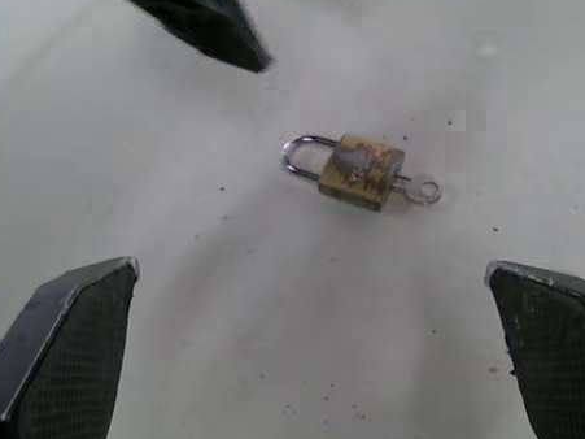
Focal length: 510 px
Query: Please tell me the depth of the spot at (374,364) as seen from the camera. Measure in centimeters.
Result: Around 13.6 cm.
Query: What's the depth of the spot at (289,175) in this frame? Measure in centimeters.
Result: Around 17.6 cm.
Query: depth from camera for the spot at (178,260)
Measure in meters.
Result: Around 0.162 m.
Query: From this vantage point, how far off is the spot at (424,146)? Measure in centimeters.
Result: Around 17.4 cm.
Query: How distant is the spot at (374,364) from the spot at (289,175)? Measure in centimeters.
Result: Around 7.0 cm.
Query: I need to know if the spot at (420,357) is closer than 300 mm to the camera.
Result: Yes.
